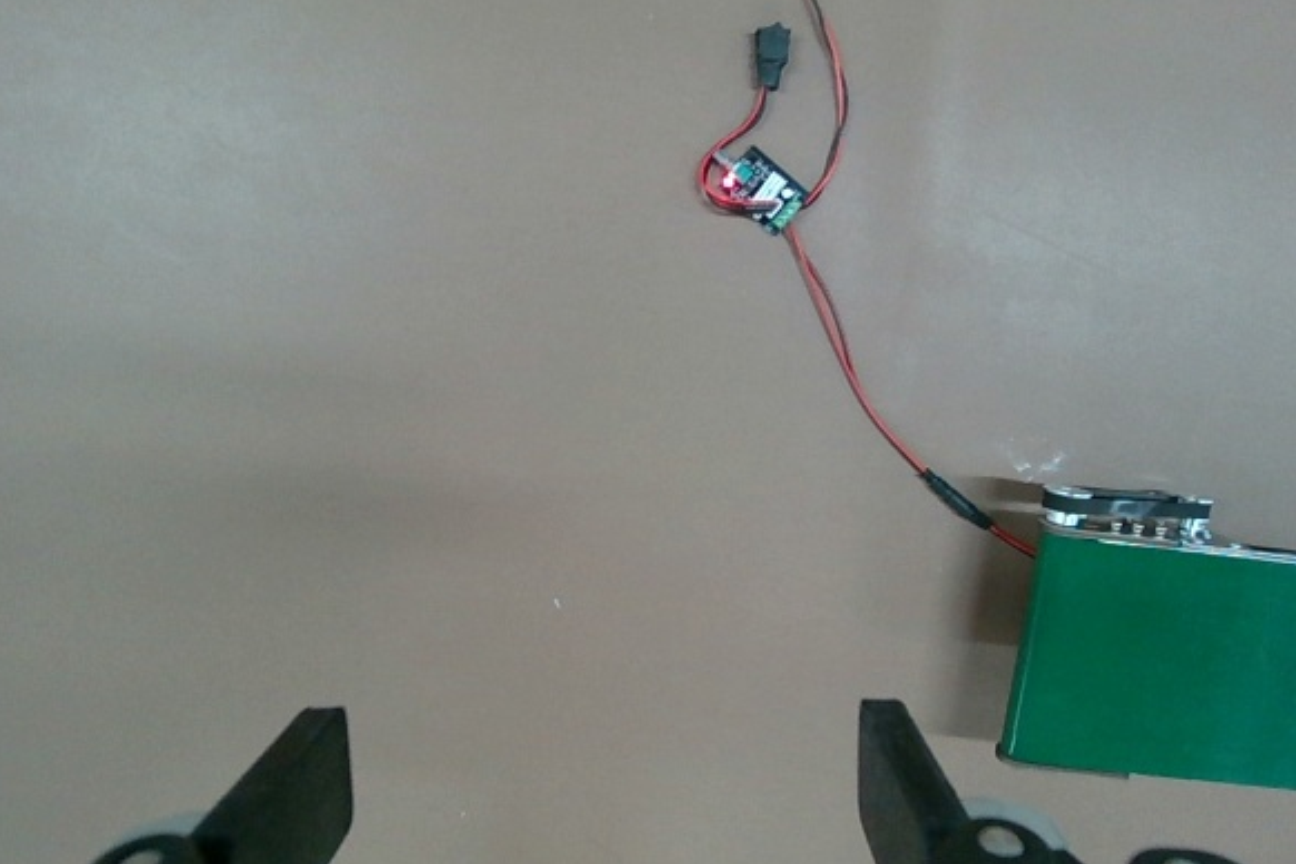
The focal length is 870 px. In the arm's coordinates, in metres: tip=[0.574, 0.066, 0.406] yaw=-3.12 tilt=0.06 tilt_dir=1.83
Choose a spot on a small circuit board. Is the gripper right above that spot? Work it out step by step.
Small circuit board: pixel (753, 177)
Spot straight below the gripper: (640, 401)
Offset right in the image ≈ 0.076 m
Offset up in the image ≈ 0.143 m
Image right, in the arm's axes = (cos(yaw), sin(yaw)) = (cos(-3.12), sin(-3.12)) = (-1.000, -0.022)
Image up, in the arm's axes = (-sin(yaw), cos(yaw)) = (0.022, -1.000)
Move = offset right × image right + offset up × image up = 0.076 × (-1.000, -0.022) + 0.143 × (0.022, -1.000) = (-0.073, -0.145) m
Goal = tip + move = (0.574, 0.066) + (-0.073, -0.145) = (0.501, -0.079) m
Length of the move = √((-0.073)² + (-0.145)²) = 0.162 m
Lined up (within 0.02 m)? 0.162 ≥ 0.02, so no
